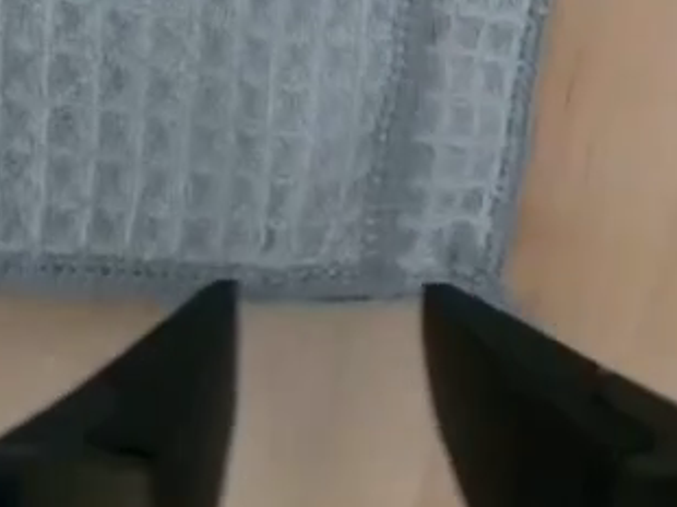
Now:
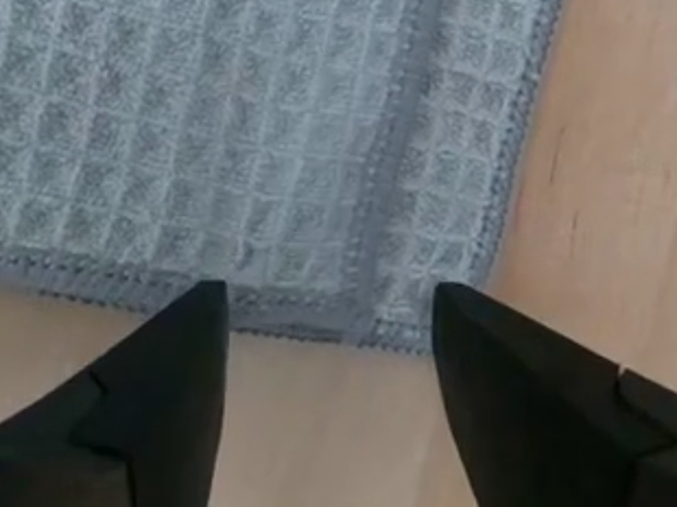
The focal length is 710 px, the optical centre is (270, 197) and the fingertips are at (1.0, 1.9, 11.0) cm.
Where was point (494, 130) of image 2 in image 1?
[505, 69]
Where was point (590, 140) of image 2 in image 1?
[604, 67]
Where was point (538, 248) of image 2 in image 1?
[555, 182]
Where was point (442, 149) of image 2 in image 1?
[455, 98]
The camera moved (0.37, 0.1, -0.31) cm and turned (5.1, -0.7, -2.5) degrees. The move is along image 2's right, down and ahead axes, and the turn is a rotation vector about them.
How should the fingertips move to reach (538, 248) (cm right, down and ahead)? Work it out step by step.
In image 1: (555, 182)
Lens distortion: small
Corrected for the turn = (555, 182) rotated by (-5.1, 0.7, 2.5) degrees = (565, 258)
Parallax in x = 565 - 538 = 27 px
Pixels from centre = 565 - 270 = 295 px
Depth = (focal length * move right - pixels from centre * move ahead) / parallax = (710 * 0.37 - 295 * (-0.31)) / 27 = (262.7 - (-91.45)) / 27 = 354.15 / 27 = 13.1 cm
Right of the camera = (x - centre x) * depth / focal length = (538 - 270) * 13.1 / 710 = 4.9 cm
Down from the camera = (y - centre y) * depth / focal length = (248 - 197) * 13.1 / 710 = 0.9 cm
Offset = (right, down, depth) - fingertips = (4.9, 0.9, 13.1) - (1.0, 1.9, 11.0) = (3.9, -1.0, 2.1) cm
Between the fingers? no
